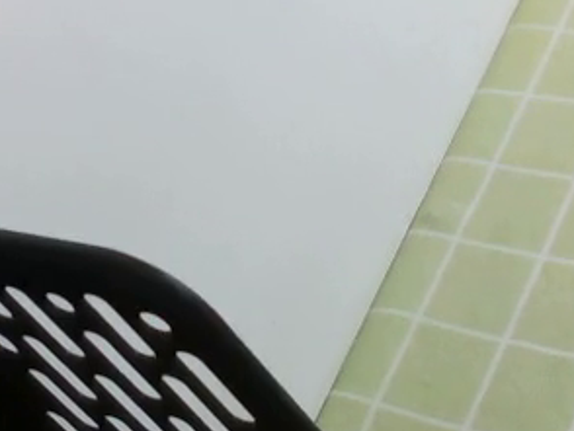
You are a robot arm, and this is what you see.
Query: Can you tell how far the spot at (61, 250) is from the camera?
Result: I'd estimate 24 centimeters.
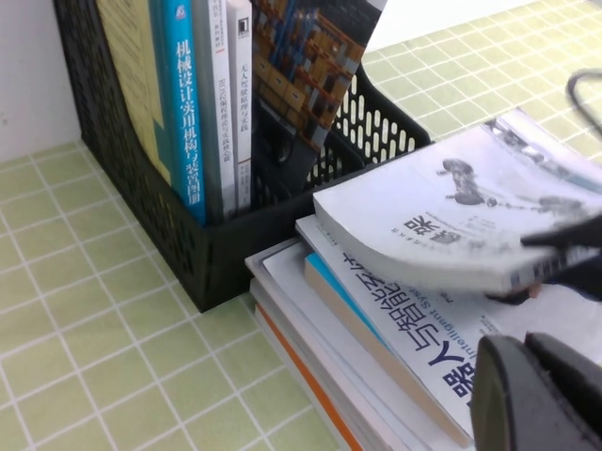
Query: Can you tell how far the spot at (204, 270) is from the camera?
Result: I'd estimate 46 centimeters.
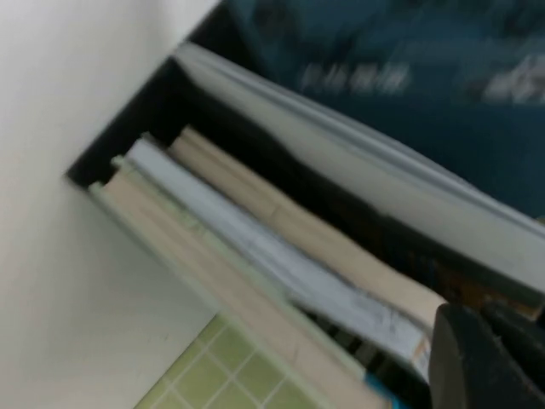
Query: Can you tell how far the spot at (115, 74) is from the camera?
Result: I'd estimate 29 centimeters.
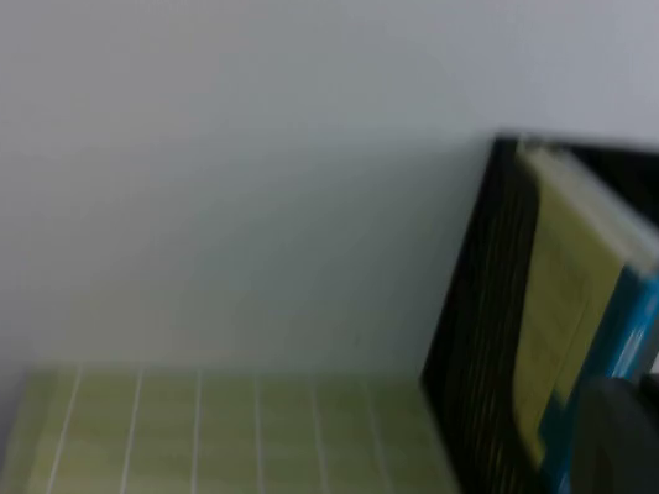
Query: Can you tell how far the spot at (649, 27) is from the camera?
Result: I'd estimate 53 centimeters.
